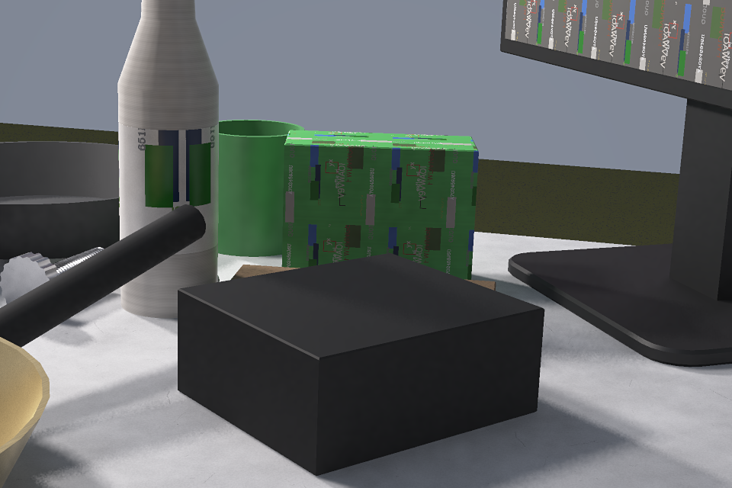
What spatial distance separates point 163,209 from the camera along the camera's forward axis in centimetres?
74.3

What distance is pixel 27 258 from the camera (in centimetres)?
74.0

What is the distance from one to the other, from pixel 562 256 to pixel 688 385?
0.228 m

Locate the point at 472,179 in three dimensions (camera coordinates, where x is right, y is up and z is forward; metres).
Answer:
(0.069, 0.042, 0.810)

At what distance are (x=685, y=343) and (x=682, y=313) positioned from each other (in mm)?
58

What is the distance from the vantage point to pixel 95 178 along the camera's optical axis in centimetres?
105.6

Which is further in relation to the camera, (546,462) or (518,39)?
(518,39)

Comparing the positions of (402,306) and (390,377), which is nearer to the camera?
(390,377)

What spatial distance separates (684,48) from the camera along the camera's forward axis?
805mm

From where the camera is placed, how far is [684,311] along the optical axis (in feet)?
2.553

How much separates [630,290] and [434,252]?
130mm

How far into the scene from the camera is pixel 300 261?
32.42 inches

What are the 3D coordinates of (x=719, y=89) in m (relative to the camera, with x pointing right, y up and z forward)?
(0.218, 0.095, 0.773)

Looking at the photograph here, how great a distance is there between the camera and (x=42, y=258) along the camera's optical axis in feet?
2.450

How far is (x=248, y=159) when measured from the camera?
2.903ft

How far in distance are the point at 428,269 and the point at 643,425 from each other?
0.141m

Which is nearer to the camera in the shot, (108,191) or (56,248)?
(56,248)
